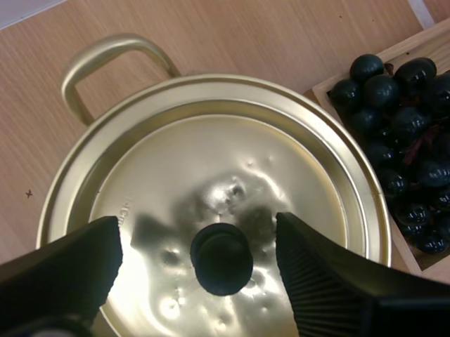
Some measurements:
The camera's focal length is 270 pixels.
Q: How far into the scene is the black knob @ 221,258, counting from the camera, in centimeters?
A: about 10.7 cm
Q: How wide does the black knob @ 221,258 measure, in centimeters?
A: about 2.3 cm
